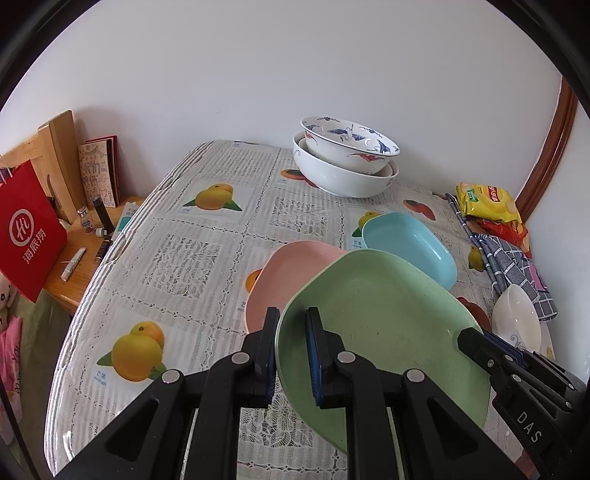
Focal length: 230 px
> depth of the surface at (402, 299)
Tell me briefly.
I'd say 15.8 centimetres.
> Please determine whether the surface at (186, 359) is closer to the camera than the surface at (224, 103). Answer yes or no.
yes
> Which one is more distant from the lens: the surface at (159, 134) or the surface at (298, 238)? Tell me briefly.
I'd go with the surface at (159, 134).
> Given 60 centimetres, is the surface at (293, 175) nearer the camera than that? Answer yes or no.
yes
